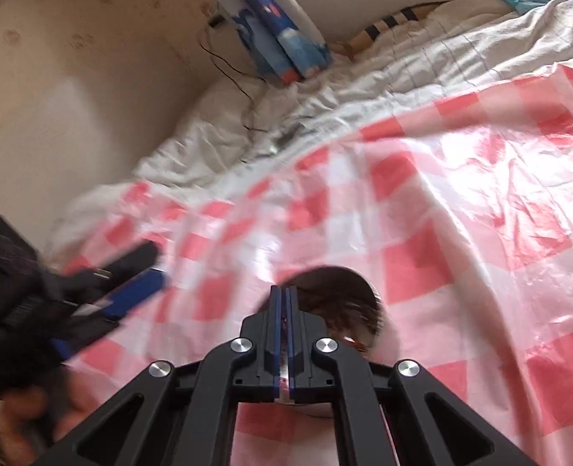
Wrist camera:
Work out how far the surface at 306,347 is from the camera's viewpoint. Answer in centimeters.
Roughly 8.2cm from the viewpoint.

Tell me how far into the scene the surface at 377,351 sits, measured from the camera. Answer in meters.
Its depth is about 0.124m.

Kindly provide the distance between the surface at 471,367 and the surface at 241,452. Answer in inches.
Around 6.8in, point to point.

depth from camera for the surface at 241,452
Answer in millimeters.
144mm or so.

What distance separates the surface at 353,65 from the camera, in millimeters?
Looks like 615mm.

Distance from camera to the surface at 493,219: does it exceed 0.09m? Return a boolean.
true

